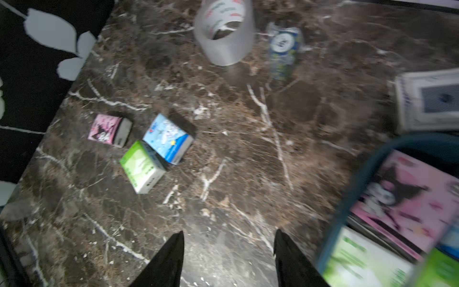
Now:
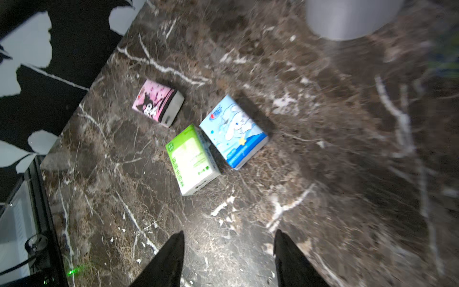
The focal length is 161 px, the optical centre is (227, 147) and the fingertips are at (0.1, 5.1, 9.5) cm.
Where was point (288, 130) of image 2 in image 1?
[205, 129]
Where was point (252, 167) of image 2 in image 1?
[186, 159]
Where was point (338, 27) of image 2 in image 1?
[223, 58]
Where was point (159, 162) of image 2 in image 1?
[118, 177]
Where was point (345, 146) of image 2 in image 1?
[238, 130]
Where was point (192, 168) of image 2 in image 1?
[141, 171]
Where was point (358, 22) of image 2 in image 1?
[233, 54]
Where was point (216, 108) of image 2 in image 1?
[153, 124]
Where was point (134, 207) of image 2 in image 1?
[102, 220]
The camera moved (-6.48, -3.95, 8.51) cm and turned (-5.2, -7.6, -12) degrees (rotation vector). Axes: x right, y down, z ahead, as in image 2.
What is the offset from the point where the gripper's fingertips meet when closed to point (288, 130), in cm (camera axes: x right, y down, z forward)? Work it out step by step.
In image 1: (205, 129)
Lens distortion: small
Without the rotation = (205, 129) rotated by (5.2, 7.6, 12) degrees = (232, 112)
Disparity in x = 232 - 288 = -56 px
Pixels from centre = 232 - 227 = 5 px
Depth = (focal length * move right - pixels from centre * move ahead) / disparity = (161 * (-6.48) - 5 * 8.51) / (-56) = (-1043.28 - 42.55) / (-56) = -1085.83 / (-56) = 19.4 cm
Right of the camera ~ 7.3 cm
Down from the camera ~ -1.8 cm
From the fingertips = (right, down, depth) - fingertips = (7.3, -1.8, 19.4) - (0.1, 5.1, 9.5) = (7.2, -6.9, 9.9) cm
Between the fingers? no
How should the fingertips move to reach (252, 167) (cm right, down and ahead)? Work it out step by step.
In image 1: (186, 159)
Lens distortion: small
Without the rotation = (186, 159) rotated by (5.2, 7.6, 12) degrees = (208, 138)
Disparity in x = 208 - 252 = -44 px
Pixels from centre = 208 - 227 = -19 px
Depth = (focal length * move right - pixels from centre * move ahead) / disparity = (161 * (-6.48) - (-19) * 8.51) / (-44) = (-1043.28 - (-161.69)) / (-44) = -881.59 / (-44) = 20.0 cm
Right of the camera ~ 3.1 cm
Down from the camera ~ 2.3 cm
From the fingertips = (right, down, depth) - fingertips = (3.1, 2.3, 20.0) - (0.1, 5.1, 9.5) = (3.0, -2.8, 10.5) cm
Between the fingers? no
